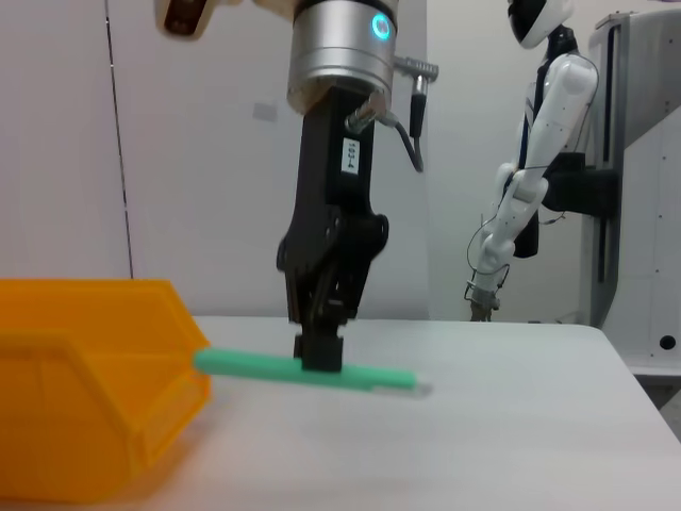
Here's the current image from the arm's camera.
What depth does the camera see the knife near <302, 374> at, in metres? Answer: 0.389 metres
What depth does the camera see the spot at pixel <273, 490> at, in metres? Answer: 0.429 metres
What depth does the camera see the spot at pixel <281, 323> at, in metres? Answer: 0.803 metres
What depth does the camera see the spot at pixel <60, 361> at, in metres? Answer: 0.387 metres
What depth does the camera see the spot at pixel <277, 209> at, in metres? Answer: 0.833 metres
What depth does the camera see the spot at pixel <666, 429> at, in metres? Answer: 0.494 metres
